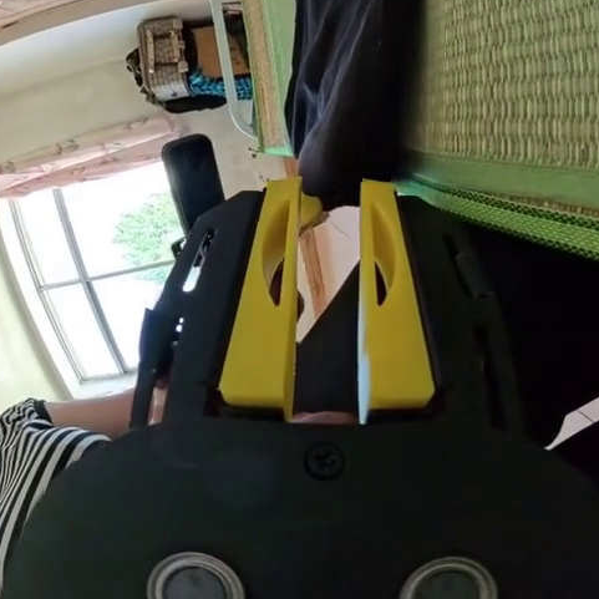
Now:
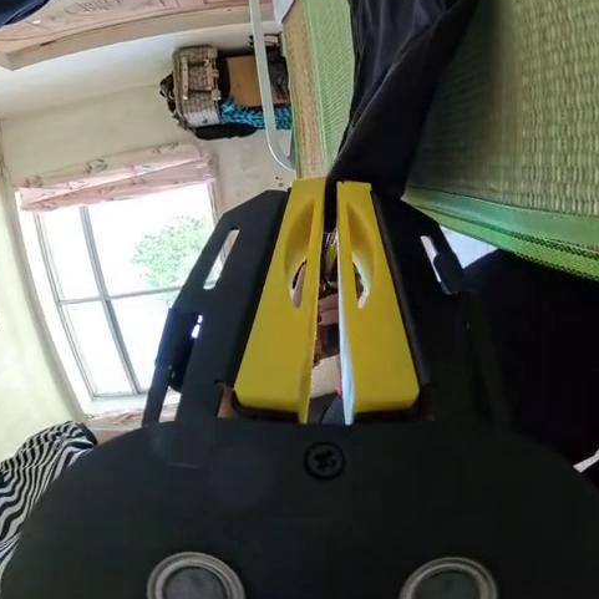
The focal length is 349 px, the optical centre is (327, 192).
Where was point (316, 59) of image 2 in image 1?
[269, 20]
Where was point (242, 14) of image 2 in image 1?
out of view
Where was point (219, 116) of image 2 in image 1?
[188, 88]
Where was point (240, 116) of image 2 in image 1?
[209, 87]
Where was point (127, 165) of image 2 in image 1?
[98, 143]
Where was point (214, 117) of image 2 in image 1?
[183, 90]
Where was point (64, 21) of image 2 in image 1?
[24, 1]
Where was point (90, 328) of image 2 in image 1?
[73, 311]
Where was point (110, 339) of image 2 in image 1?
[94, 321]
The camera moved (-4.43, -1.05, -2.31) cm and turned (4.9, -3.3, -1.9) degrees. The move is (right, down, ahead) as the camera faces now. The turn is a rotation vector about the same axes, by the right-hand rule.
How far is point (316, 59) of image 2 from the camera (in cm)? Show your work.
Same point in image 1: (269, 20)
Lens distortion: too large to triangulate
Depth by eye ≈ 68.8 cm
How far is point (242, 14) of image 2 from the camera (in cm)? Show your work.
Same point in image 1: out of view, so can't triangulate
Depth by eye ≈ 190.7 cm
